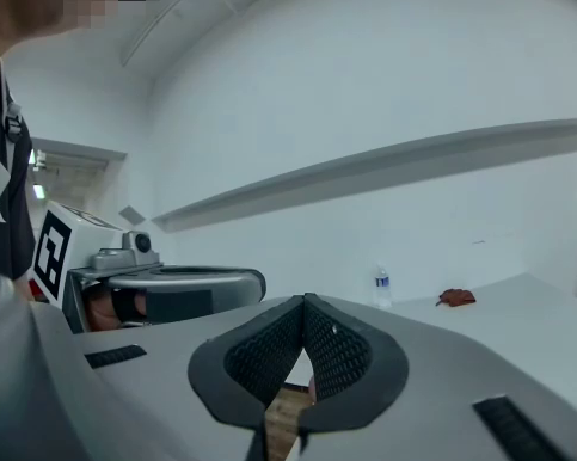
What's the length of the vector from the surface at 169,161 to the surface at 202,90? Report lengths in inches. Roughly 22.2 in.
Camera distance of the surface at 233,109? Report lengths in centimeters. Roughly 84.5 cm.
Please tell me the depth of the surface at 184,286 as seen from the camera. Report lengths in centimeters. Close to 9.5 cm.
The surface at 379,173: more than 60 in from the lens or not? no
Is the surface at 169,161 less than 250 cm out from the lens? yes
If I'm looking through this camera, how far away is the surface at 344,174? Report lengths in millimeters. That's 784 mm.
